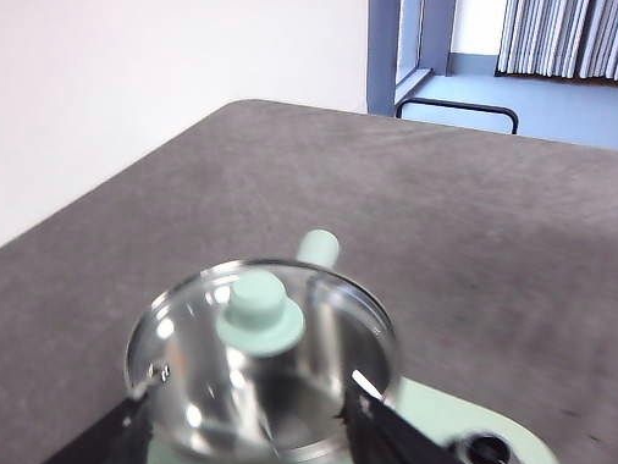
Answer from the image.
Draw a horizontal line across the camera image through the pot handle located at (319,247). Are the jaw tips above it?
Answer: no
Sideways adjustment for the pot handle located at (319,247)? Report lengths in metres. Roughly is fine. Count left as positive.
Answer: -0.05
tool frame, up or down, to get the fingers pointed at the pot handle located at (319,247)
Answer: down
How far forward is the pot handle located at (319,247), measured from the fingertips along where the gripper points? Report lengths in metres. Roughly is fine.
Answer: 0.31
